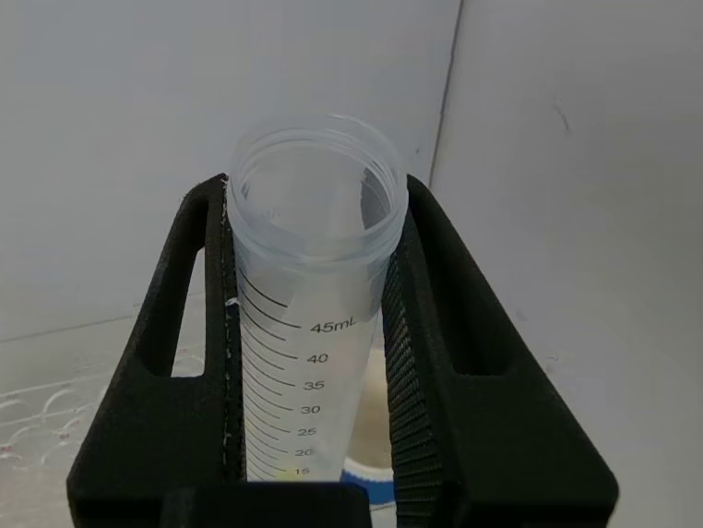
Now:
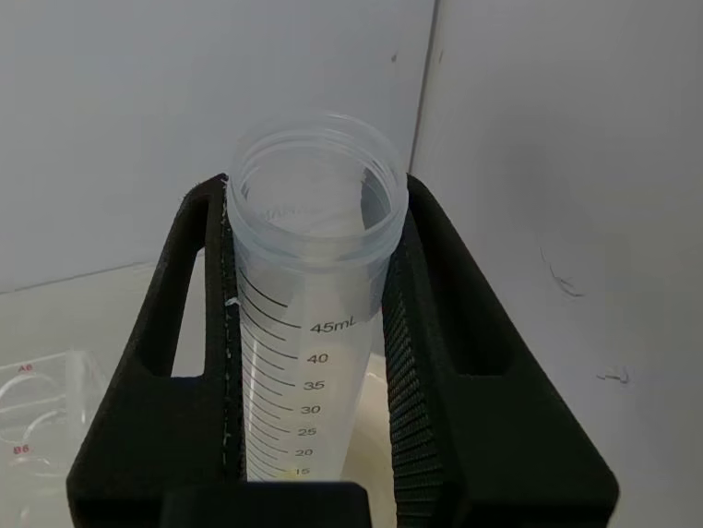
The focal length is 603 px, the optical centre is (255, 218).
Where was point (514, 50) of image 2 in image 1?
[488, 169]
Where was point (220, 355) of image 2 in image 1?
on the gripper
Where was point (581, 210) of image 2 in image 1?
[527, 270]
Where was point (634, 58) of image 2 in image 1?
[548, 189]
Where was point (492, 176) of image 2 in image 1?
[477, 244]
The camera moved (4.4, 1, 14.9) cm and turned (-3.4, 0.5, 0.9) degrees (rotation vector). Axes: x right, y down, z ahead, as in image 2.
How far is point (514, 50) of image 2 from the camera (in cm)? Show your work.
Match in image 1: (488, 169)
Lens distortion: small
Corrected for the turn = (488, 169) rotated by (3.4, -0.5, -0.9) degrees = (482, 129)
Shift in y = 129 − 50 = 79 px
Pixels from centre = 129 − 218 = -89 px
Depth = (focal length × move down − pixels from centre × move ahead) / shift = (603 × 1 − (-89) × 14.9) / 79 = (603 − (-1326.1)) / 79 = 1929.1 / 79 = 24.4 cm
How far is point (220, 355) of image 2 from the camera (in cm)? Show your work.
Match in image 1: it moves with the camera, so can't triangulate
Estimated depth ≈ 11.8 cm
